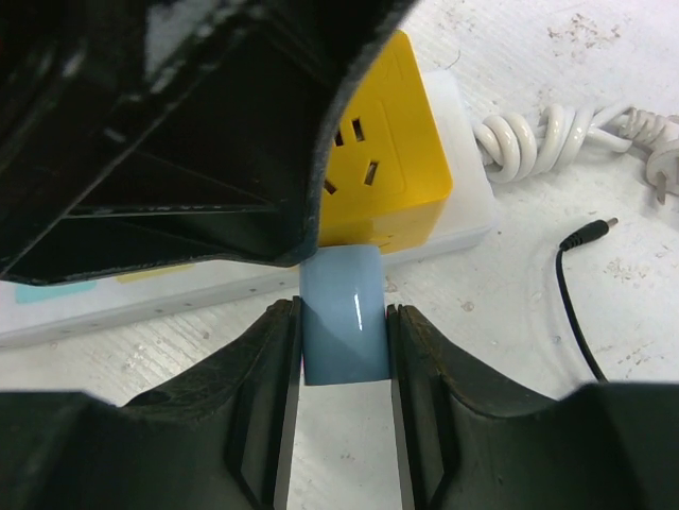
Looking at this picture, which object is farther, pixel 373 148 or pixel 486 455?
pixel 373 148

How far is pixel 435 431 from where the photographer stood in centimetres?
7.7

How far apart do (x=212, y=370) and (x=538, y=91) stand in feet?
0.721

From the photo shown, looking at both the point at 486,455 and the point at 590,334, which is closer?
the point at 486,455

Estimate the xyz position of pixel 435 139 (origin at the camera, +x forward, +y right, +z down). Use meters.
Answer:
(0.136, 0.029, -0.034)

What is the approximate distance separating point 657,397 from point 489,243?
0.194 metres

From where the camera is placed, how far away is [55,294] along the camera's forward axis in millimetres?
195

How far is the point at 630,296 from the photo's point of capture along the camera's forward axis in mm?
211

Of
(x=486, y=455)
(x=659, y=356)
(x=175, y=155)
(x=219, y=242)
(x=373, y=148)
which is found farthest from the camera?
(x=659, y=356)

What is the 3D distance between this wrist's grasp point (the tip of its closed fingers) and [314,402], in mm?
77

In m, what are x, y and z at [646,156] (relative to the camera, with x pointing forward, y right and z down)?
(0.224, 0.154, -0.049)

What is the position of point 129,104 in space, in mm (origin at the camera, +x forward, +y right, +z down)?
(50, -23, -16)

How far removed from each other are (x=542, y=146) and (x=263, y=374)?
18.1 centimetres

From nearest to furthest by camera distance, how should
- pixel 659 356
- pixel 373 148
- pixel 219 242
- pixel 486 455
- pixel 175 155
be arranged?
pixel 486 455
pixel 175 155
pixel 219 242
pixel 373 148
pixel 659 356

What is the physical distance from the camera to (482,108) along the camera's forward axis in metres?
0.233

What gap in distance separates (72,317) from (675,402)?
21.1cm

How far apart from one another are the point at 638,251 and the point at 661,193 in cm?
3.2

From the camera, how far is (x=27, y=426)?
0.106 ft

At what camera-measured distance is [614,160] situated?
0.225 m

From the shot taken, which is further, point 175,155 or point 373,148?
point 373,148

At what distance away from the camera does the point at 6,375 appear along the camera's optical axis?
217 millimetres

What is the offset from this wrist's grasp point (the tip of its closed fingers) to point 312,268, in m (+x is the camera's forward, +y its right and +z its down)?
(-0.012, -0.010, -0.014)

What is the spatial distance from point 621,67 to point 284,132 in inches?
9.19

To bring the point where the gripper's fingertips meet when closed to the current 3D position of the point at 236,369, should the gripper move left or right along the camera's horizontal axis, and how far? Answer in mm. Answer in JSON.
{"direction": "left", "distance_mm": 21}

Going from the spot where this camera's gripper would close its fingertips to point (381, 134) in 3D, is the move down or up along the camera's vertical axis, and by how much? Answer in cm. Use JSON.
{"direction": "up", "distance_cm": 5.4}

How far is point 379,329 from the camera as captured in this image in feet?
0.447

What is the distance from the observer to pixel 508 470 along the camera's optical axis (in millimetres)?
50
